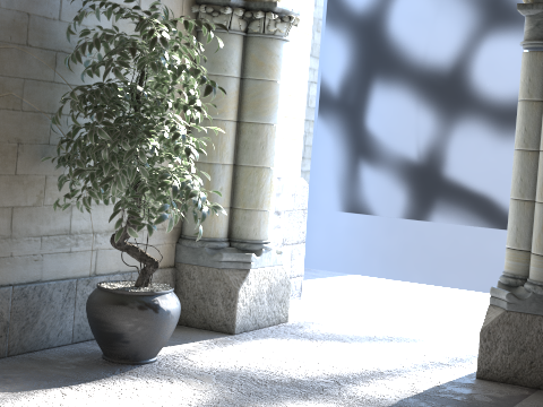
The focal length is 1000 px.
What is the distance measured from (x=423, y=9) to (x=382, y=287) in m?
2.10

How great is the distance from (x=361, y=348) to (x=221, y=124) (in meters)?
1.36

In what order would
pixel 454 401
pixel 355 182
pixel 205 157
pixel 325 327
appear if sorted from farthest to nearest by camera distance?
1. pixel 355 182
2. pixel 325 327
3. pixel 205 157
4. pixel 454 401

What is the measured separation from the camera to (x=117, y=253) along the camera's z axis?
16.1 ft

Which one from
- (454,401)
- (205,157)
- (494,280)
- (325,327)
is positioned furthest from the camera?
(494,280)

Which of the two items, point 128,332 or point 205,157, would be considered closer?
point 128,332

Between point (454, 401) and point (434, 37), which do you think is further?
point (434, 37)

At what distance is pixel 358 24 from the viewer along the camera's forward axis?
271 inches

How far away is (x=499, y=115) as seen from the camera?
6.40 m

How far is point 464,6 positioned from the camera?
256 inches

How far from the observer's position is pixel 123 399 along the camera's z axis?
3.76 meters

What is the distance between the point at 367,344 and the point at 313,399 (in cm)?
127

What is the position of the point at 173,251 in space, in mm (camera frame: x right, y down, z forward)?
(-512, 252, 5329)

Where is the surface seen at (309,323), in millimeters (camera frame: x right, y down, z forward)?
(216, 677, 5667)

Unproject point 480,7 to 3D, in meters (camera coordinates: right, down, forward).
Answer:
(1.37, -1.28, 6.45)

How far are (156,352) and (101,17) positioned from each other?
1.54 metres

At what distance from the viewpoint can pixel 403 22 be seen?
22.0 feet

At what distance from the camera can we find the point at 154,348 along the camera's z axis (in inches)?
171

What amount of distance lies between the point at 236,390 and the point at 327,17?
3662 millimetres

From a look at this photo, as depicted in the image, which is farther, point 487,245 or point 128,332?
point 487,245

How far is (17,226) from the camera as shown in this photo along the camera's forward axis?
4309 mm

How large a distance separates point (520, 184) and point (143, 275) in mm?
1770

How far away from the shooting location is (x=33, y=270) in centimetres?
442
